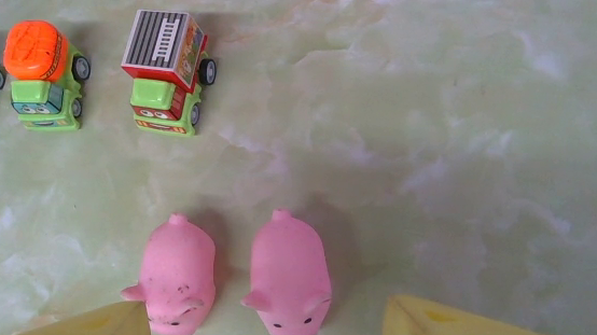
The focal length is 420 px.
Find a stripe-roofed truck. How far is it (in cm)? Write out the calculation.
Location: (167, 64)
Edge pixels: (153, 131), (183, 13)
Span in the image = sqrt((183 - 153)^2 + (131 - 13)^2) = 122 px
True span ≈ 5.6 cm
Depth = focal length * true span / span in the image = 420 * 5.6 / 122 = 19.3 cm
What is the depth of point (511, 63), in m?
0.182
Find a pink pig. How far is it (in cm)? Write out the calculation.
Location: (175, 287)
Edge pixels: (142, 260), (213, 296)
Span in the image = sqrt((213 - 142)^2 + (296 - 260)^2) = 80 px
True span ≈ 3.3 cm
Depth = focal length * true span / span in the image = 420 * 3.3 / 80 = 17.3 cm
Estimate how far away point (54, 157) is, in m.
0.221
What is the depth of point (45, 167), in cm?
22.0
